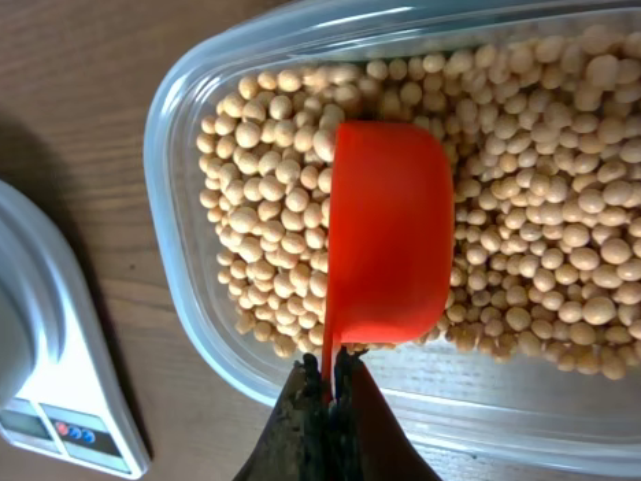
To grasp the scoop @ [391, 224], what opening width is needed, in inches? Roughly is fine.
1 inch
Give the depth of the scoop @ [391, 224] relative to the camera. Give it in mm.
102 millimeters
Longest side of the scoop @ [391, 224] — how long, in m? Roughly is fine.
0.05 meters
